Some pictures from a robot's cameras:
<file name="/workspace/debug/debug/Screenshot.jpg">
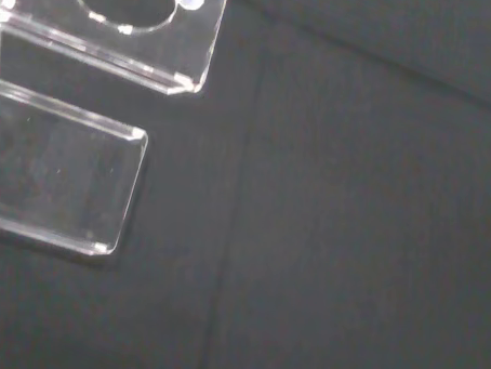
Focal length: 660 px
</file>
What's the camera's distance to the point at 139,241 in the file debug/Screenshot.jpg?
The range from the camera to the point at 139,241 in the file debug/Screenshot.jpg is 44.4 centimetres.

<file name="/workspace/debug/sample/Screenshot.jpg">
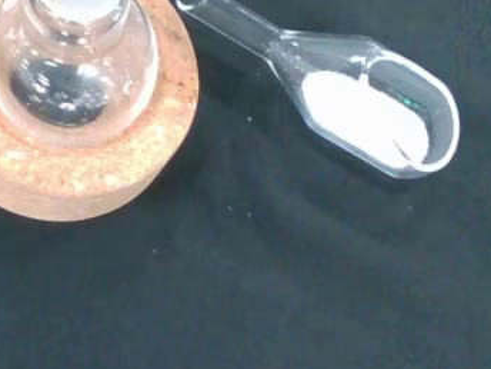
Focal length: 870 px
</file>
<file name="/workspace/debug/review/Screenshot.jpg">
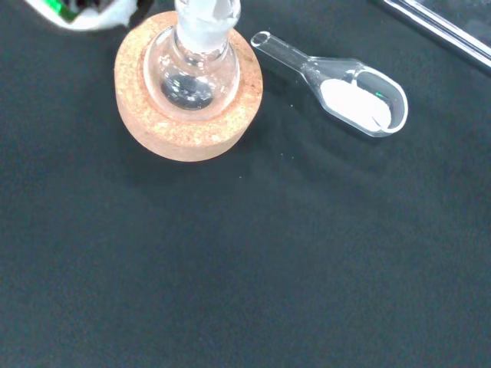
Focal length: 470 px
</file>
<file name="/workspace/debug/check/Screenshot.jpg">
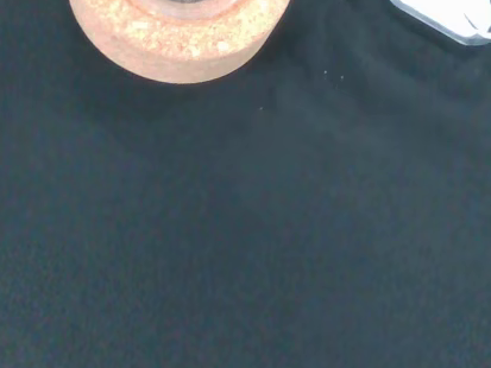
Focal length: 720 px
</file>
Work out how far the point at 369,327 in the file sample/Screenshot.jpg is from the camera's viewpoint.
The range from the camera to the point at 369,327 in the file sample/Screenshot.jpg is 29.4 centimetres.

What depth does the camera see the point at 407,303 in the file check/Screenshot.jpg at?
The camera is separated from the point at 407,303 in the file check/Screenshot.jpg by 27.4 centimetres.

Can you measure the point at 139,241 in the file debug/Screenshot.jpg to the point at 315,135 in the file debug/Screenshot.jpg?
A string stretched from the point at 139,241 in the file debug/Screenshot.jpg to the point at 315,135 in the file debug/Screenshot.jpg would measure 17.8 centimetres.

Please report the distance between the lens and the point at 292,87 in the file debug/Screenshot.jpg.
Relative to the camera, the point at 292,87 in the file debug/Screenshot.jpg sits at a depth of 55.2 centimetres.

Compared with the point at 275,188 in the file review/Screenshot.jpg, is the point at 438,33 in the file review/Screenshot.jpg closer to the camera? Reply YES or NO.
NO

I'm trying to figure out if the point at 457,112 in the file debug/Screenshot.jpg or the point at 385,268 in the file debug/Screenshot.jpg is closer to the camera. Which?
When the point at 457,112 in the file debug/Screenshot.jpg and the point at 385,268 in the file debug/Screenshot.jpg are compared by distance to the camera, the closer is the point at 385,268 in the file debug/Screenshot.jpg.

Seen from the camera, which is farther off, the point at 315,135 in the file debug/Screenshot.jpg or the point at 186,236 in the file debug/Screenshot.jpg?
Of the point at 315,135 in the file debug/Screenshot.jpg and the point at 186,236 in the file debug/Screenshot.jpg, the one with the larger depth is the point at 315,135 in the file debug/Screenshot.jpg.

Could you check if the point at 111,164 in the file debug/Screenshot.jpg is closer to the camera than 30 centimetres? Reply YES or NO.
NO

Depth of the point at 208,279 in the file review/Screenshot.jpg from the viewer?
The point at 208,279 in the file review/Screenshot.jpg lies at roughly 25.5 centimetres from the camera.

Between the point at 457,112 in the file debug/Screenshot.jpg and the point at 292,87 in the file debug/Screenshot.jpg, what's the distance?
Taking depth into account, the point at 457,112 in the file debug/Screenshot.jpg and the point at 292,87 in the file debug/Screenshot.jpg are 17.2 centimetres apart.

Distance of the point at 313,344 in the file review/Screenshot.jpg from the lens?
Along the camera's viewing axis, the point at 313,344 in the file review/Screenshot.jpg is 26.1 centimetres out.

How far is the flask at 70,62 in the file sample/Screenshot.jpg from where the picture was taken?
In camera coordinates, the flask at 70,62 in the file sample/Screenshot.jpg has a depth of 23.5 centimetres.

